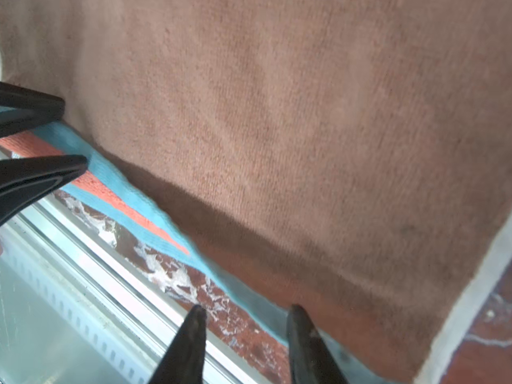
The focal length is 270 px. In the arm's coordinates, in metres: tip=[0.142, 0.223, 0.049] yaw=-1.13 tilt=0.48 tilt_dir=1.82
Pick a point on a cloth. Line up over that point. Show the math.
Cloth: at (335, 85)
Going straight down, the gripper lands at: (274, 254)
Offset right in the picture ≈ 0.018 m
Offset up in the picture ≈ 0.071 m
Picture right, in the arm's axes = (cos(yaw), sin(yaw)) = (cos(-1.13), sin(-1.13)) = (0.427, -0.904)
Picture up, in the arm's axes = (-sin(yaw), cos(yaw)) = (0.904, 0.427)
Move = offset right × picture right + offset up × picture up = 0.018 × (0.427, -0.904) + 0.071 × (0.904, 0.427) = (0.072, 0.014) m
New position = tip + move = (0.142, 0.223) + (0.072, 0.014) = (0.214, 0.237) m
Distance to move = √(0.072² + 0.014²) = 0.073 m
Lined up before moving (within 0.02 m)? 0.073 ≥ 0.02, so no
